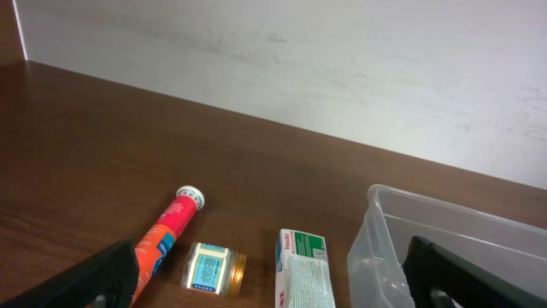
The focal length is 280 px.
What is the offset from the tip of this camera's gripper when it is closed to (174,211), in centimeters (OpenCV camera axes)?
(-10.3, 2.5, 19.3)

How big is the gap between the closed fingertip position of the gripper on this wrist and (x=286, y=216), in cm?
27.7

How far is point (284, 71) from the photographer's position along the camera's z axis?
0.572 metres

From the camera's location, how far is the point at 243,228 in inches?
13.11

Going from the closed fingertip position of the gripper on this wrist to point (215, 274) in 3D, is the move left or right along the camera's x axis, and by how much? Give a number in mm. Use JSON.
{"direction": "left", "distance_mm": 49}

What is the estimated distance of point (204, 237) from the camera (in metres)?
0.307

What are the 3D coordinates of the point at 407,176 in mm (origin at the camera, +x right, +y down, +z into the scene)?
(263, 43, 548)

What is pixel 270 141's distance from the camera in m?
0.541

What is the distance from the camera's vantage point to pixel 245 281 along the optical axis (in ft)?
0.894

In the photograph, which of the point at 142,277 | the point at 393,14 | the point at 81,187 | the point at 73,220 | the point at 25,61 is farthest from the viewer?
the point at 25,61

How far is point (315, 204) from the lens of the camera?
0.404 m

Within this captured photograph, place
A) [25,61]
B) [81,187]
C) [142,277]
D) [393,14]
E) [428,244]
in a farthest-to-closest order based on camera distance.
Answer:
1. [25,61]
2. [393,14]
3. [81,187]
4. [142,277]
5. [428,244]

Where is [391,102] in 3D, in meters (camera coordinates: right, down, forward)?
(0.247, -0.111, 0.585)

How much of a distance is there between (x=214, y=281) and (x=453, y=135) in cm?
60.4

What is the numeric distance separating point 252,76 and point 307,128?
16.6cm

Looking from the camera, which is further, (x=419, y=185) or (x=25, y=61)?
(x=25, y=61)

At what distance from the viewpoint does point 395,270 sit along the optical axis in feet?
0.668

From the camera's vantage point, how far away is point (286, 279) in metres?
0.253

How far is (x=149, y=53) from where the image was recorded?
0.576 metres

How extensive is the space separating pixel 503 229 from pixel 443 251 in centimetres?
28.8

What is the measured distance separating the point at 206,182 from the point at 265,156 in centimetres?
13.3

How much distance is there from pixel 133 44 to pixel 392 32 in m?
0.518

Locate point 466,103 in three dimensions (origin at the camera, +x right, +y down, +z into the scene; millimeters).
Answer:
(401, -106, 575)

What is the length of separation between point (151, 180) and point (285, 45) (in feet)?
1.181

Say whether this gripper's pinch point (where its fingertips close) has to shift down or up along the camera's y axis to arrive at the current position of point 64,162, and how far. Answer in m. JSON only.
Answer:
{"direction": "up", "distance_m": 0.023}

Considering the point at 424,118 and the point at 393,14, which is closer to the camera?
the point at 393,14

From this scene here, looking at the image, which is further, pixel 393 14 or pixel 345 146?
pixel 345 146
